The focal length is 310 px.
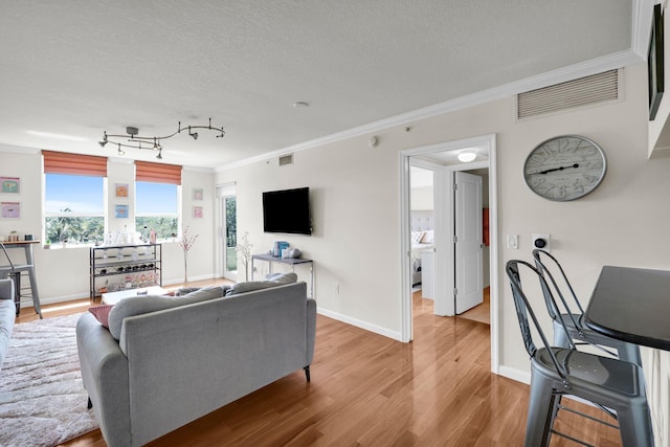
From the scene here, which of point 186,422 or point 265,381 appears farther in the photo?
point 265,381

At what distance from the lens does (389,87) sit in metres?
2.69

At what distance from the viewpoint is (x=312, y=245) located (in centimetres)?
459

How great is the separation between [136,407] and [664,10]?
3.12 m

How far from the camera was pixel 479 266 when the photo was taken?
478 cm

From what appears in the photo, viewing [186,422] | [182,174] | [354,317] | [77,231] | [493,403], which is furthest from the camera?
[182,174]

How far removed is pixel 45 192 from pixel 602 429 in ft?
23.9

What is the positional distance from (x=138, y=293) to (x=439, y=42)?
4.28 m

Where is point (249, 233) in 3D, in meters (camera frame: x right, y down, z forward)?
(-1.61, 0.20, 5.94)

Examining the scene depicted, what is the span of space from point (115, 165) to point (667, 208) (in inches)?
279

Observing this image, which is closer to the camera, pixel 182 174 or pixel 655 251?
pixel 655 251

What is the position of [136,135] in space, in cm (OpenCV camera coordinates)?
(-258, -114, 408)

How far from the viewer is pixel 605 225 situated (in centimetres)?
223

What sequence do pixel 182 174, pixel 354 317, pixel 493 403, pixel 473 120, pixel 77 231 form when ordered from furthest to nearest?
pixel 182 174 → pixel 77 231 → pixel 354 317 → pixel 473 120 → pixel 493 403

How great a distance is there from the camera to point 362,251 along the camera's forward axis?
3910 mm

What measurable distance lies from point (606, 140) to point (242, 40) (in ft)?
8.46

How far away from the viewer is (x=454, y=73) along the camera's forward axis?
7.98 ft

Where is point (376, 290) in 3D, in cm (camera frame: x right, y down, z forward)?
(50, 80, 376)

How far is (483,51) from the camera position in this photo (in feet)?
6.94

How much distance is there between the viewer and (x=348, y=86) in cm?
266

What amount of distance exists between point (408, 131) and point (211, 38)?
6.98 feet

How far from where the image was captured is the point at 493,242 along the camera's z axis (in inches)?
108

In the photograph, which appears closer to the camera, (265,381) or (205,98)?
(265,381)
